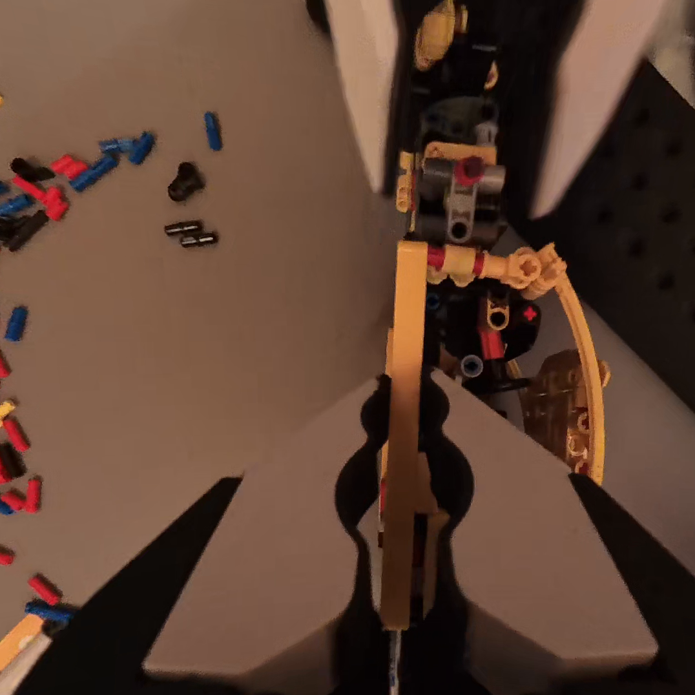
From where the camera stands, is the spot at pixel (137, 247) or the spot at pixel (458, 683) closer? Looks like the spot at pixel (458, 683).
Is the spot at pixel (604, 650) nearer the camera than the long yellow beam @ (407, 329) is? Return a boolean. true
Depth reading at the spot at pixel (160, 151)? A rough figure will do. Somewhere near 28 centimetres.
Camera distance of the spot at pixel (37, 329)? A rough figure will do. Somewhere near 27 centimetres.
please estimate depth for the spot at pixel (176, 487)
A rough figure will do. That's 25 centimetres.
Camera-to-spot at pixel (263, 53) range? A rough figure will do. 29 centimetres or so.
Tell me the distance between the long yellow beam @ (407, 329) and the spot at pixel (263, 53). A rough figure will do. Just about 21 centimetres.
